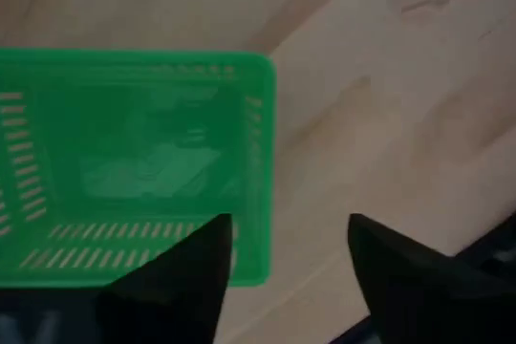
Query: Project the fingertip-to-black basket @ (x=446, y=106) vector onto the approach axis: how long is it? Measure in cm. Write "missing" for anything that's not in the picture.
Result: missing
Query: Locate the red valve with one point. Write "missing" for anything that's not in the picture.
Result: missing
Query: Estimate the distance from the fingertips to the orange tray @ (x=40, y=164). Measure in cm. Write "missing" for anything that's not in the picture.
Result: missing
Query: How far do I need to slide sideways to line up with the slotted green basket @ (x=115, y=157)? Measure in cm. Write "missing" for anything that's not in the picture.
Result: Left 10.6 centimeters
